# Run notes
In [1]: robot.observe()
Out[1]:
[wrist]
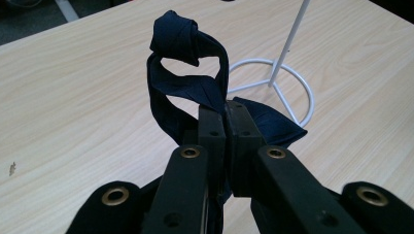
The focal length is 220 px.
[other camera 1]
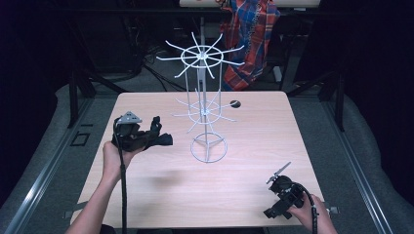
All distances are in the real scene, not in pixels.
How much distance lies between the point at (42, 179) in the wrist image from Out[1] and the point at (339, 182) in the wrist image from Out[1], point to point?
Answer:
roughly 341 mm
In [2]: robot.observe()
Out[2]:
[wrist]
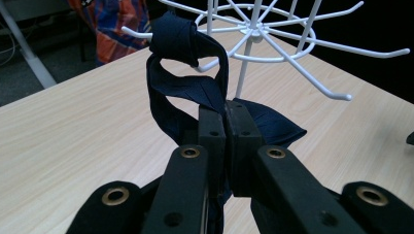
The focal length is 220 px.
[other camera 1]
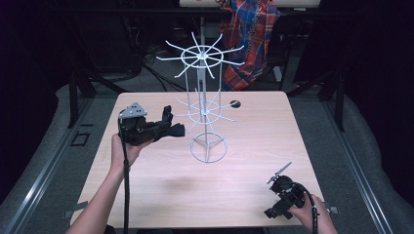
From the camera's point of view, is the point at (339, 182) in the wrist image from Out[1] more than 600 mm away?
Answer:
no
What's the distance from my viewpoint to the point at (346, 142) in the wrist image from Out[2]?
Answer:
Depth: 381 mm.
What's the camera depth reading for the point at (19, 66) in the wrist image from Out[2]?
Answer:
1436 mm.
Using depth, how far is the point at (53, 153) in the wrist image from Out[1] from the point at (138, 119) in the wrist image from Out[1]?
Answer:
Close to 106 mm.
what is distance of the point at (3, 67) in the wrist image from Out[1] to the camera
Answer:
Approximately 326 mm.
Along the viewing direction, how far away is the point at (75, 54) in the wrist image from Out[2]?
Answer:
Maybe 1551 mm.
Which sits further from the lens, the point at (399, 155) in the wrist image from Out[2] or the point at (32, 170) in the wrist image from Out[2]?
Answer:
It's the point at (399, 155) in the wrist image from Out[2].
